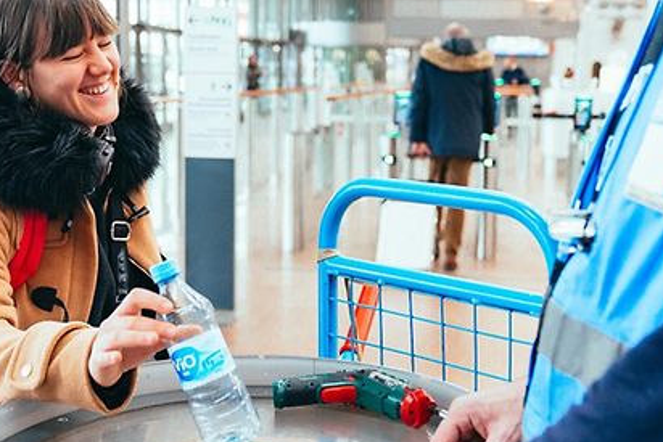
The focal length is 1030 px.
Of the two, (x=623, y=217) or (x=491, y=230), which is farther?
(x=491, y=230)

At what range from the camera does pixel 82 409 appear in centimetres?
156

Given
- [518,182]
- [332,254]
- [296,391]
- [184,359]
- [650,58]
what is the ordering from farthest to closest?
[518,182]
[332,254]
[296,391]
[184,359]
[650,58]

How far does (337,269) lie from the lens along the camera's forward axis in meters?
2.38

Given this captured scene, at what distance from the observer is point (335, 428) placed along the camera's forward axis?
1.55 meters

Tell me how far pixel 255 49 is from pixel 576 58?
6481mm

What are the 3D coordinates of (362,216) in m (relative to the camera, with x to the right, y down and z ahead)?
(0.26, -0.04, 8.58)

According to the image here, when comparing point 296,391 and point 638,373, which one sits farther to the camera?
point 296,391

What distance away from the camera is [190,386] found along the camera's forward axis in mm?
1294

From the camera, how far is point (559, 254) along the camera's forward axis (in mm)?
1019

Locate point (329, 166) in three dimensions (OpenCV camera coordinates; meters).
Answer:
(-0.02, -0.53, 9.80)

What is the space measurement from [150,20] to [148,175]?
1444 cm

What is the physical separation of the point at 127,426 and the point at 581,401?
0.90 meters

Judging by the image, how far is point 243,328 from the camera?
5.22 m

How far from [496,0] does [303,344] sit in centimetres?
2338

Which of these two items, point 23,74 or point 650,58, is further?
point 23,74

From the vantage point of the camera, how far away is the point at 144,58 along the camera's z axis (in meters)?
15.2

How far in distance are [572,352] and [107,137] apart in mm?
1064

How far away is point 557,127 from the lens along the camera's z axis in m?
12.2

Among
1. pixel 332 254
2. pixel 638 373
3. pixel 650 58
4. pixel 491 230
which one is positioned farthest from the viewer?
pixel 491 230

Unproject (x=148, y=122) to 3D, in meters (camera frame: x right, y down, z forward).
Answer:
(-0.33, -0.18, 1.86)

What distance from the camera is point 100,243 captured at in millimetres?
1740

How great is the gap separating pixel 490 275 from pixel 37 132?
17.7ft
